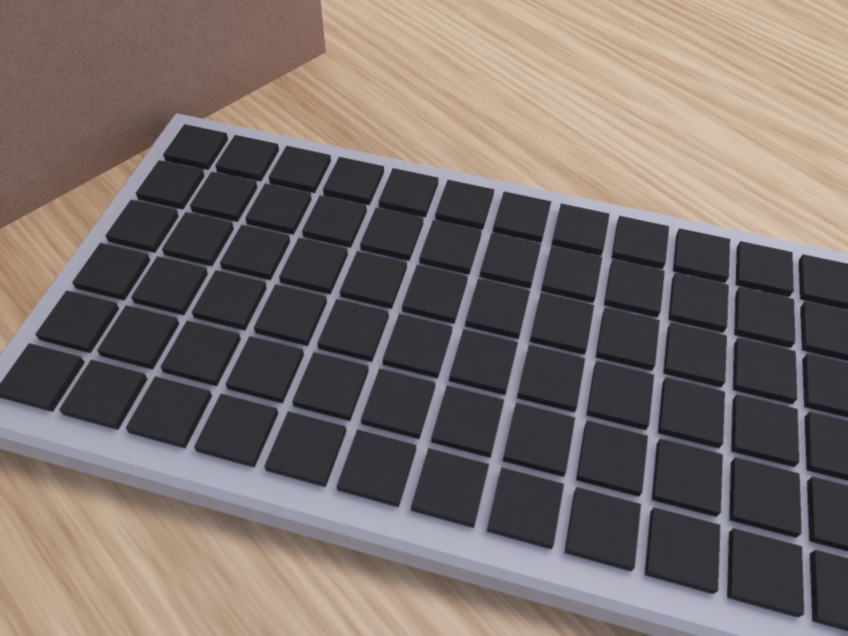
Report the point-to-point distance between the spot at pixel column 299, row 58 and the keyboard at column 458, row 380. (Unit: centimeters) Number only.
17.1

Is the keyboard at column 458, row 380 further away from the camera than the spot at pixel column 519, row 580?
Yes.

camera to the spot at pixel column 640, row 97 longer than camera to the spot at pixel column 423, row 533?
Yes.

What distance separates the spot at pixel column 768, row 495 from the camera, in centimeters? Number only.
17.7

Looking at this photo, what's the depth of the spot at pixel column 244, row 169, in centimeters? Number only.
23.8

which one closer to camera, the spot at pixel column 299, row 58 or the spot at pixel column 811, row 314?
spot at pixel column 811, row 314

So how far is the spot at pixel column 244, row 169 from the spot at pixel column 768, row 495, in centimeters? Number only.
18.3

